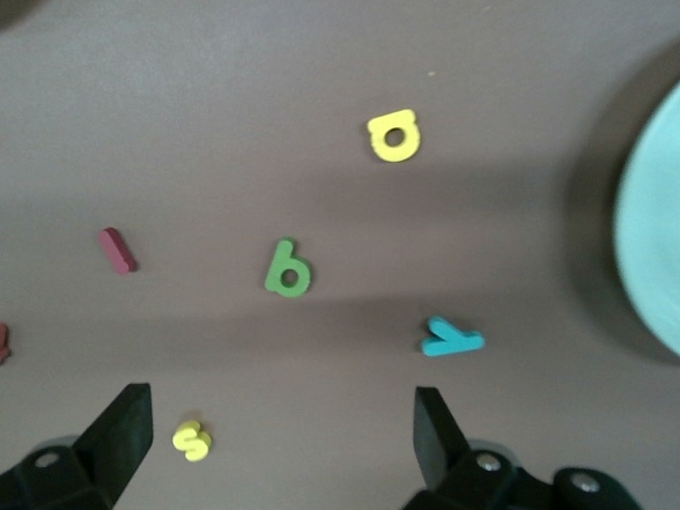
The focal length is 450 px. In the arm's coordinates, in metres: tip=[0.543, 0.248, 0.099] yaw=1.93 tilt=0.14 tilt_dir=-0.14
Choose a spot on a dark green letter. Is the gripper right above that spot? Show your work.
Dark green letter: pixel (288, 268)
Where the gripper would land: (308, 291)
Gap right in the picture ~ -0.011 m
Gap up in the picture ~ 0.017 m
Picture right, in the arm's axes = (cos(yaw), sin(yaw)) = (cos(1.93), sin(1.93)) = (-0.352, 0.936)
Picture up, in the arm's axes = (-sin(yaw), cos(yaw)) = (-0.936, -0.352)
Move = gap right * picture right + gap up * picture up = -0.011 * (-0.352, 0.936) + 0.017 * (-0.936, -0.352) = (-0.012, -0.016) m
Goal = tip + move = (0.543, 0.248) + (-0.012, -0.016) = (0.531, 0.232) m
Length of the move = sqrt((-0.012)**2 + (-0.016)**2) = 0.02000 m
Lined up (within 0.02 m)? 0.02000 >= 0.02, so no
